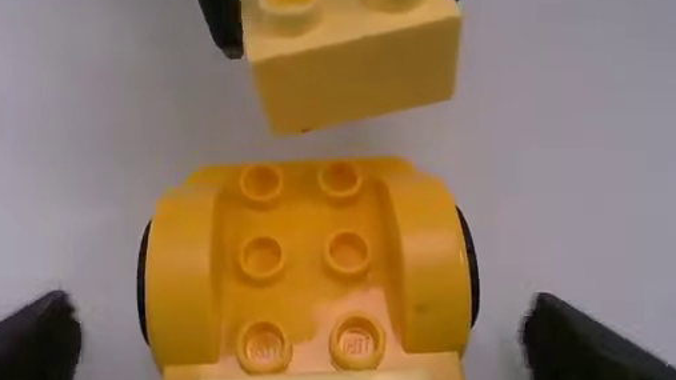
[INFO] pre-approach fingertip alignment for the light yellow block at x=354, y=19: right: 8 mm, up: 54 mm
[INFO] fingertips to the light yellow block at x=354, y=19 along approach axis: 8 mm
